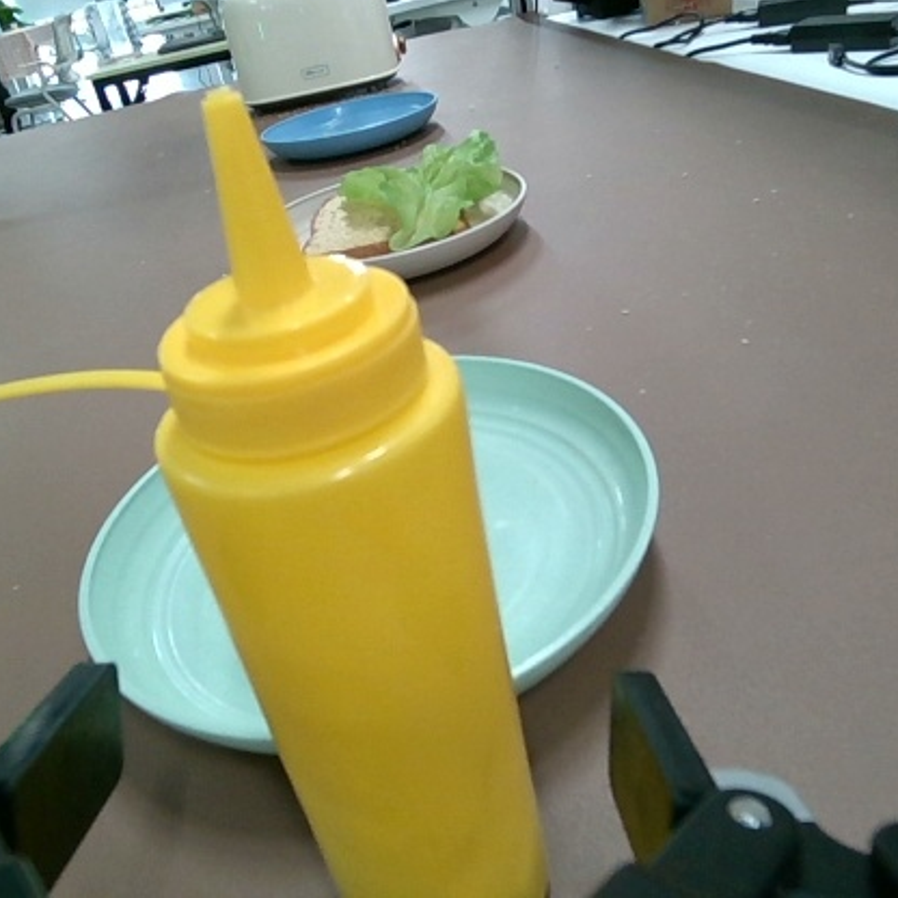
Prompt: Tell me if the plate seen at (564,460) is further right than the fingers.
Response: yes

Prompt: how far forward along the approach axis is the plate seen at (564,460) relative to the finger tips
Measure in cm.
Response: 15.4 centimeters or so.

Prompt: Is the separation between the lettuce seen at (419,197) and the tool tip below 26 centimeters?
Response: no

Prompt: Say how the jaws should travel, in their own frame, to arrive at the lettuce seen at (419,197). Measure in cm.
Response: Move the gripper 0.9 centimeters to the right, 13.8 centimeters up and 41.6 centimeters forward.

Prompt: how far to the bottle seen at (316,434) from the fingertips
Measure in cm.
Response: Something like 7.8 centimeters.

